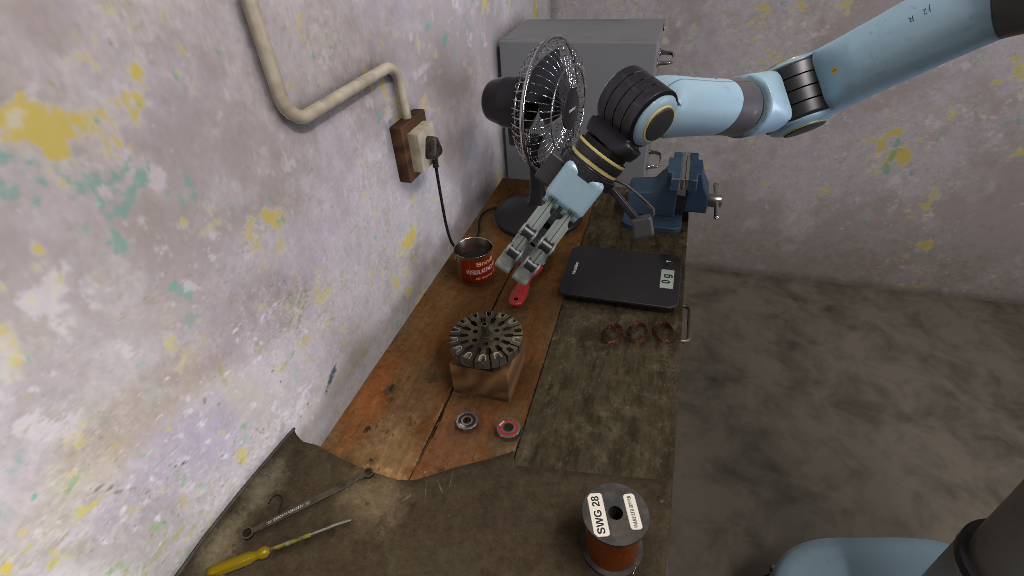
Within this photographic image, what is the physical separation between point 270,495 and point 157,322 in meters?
0.293

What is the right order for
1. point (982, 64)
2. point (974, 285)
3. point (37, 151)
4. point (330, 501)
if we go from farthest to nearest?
point (974, 285), point (982, 64), point (330, 501), point (37, 151)

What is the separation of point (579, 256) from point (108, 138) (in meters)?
0.785

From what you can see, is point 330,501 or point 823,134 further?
point 823,134

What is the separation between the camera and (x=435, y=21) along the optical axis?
1.025m

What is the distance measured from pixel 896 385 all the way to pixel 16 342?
2149 mm

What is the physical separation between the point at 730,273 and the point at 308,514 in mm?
2041

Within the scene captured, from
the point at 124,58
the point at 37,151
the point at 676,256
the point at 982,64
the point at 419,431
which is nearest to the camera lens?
the point at 37,151

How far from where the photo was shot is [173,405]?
1.838 ft

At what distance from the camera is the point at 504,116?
106.7 centimetres

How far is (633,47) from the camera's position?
1.270 meters

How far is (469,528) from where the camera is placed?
64.0 cm

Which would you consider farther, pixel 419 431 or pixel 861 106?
pixel 861 106

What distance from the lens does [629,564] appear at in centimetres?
58.4

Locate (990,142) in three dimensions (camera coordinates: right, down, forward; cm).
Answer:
(158.0, -48.1, 172.1)

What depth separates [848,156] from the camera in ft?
6.130

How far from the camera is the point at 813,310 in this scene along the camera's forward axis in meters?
2.050

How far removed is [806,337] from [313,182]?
1853 millimetres

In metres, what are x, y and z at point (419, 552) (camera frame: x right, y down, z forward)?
(-0.110, 0.315, 0.620)

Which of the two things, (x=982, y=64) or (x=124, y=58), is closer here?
(x=124, y=58)

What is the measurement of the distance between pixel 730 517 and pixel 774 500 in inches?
5.60

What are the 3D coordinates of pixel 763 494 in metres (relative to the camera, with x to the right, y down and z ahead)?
(0.703, 0.577, 1.457)

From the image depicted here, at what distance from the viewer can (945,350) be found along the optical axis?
1844 millimetres
